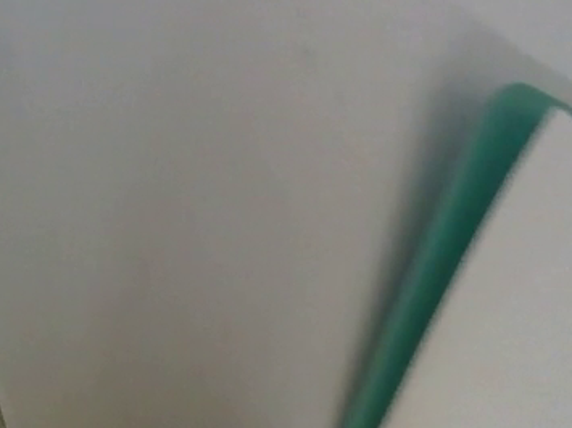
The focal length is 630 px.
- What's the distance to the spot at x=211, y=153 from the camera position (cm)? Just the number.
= 8.6
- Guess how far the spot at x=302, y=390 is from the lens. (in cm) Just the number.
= 9.8
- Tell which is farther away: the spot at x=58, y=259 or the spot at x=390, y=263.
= spot at x=390, y=263
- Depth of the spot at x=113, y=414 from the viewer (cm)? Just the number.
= 8.3
